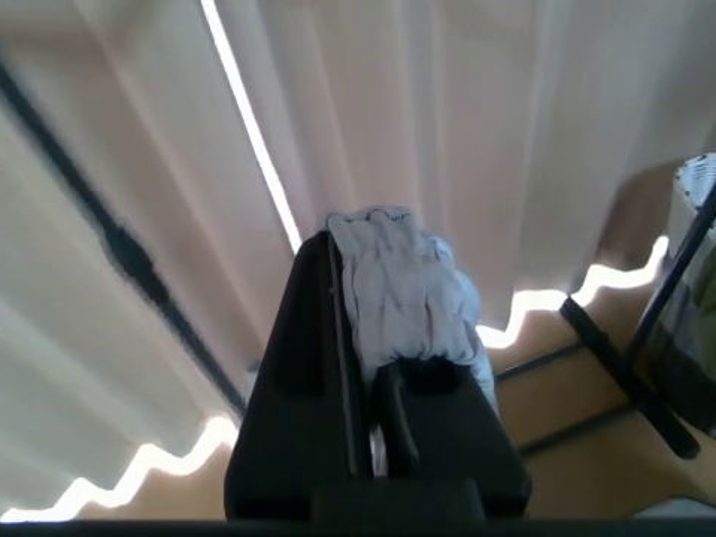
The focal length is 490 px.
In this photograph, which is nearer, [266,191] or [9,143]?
[9,143]

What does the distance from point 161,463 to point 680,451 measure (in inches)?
43.54

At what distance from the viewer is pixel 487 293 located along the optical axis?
3.492ft

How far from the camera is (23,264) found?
1.894 ft

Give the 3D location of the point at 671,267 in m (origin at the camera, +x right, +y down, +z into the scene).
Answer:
(0.508, -0.002, 0.841)

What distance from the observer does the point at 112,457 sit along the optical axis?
104.3 cm

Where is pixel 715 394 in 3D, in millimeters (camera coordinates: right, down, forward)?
(633, 225, 929)

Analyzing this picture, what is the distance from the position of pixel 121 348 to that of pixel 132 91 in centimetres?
44.7

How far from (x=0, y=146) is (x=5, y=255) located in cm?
14.2

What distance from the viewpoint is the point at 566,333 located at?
1190mm

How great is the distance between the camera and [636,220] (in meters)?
1.090

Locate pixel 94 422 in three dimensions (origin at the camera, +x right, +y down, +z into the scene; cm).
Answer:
(-54.4, 31.9, 95.3)

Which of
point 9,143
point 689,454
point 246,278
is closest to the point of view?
point 9,143

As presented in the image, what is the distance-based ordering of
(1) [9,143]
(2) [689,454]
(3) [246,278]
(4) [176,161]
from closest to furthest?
1. (1) [9,143]
2. (4) [176,161]
3. (3) [246,278]
4. (2) [689,454]

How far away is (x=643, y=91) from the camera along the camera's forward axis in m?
0.803

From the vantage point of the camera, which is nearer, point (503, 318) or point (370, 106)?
point (370, 106)

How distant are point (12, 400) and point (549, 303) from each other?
1148mm

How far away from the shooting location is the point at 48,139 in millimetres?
314

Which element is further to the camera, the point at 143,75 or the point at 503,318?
the point at 503,318

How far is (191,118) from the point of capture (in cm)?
53.8

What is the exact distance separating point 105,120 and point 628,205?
978 mm

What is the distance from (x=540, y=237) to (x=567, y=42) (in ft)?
1.358

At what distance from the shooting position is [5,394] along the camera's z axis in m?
0.765
